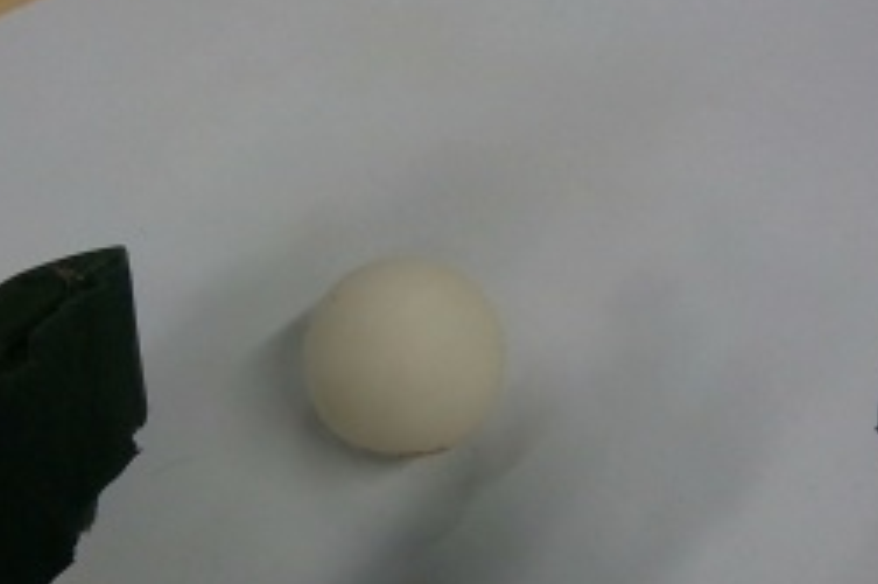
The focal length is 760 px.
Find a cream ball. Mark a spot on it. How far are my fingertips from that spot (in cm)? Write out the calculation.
Where the fingertips would meet: pixel (505, 303), depth: about 11.4 cm
Cream ball: pixel (404, 358), depth: about 13.8 cm
Forward = object depth - fingertip depth = 13.8 - 11.4 = 2.4 cm
Right of the fingertips: about -1.6 cm
Down from the fingertips: about 1.2 cm
Straight-line distance = sqrt(forward^2 + right^2 + down^2) = sqrt(2.4^2 + (-1.6)^2 + 1.2^2) = 3.1 cm
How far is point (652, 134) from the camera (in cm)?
21.8
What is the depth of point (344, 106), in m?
0.214
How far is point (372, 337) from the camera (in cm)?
13.8
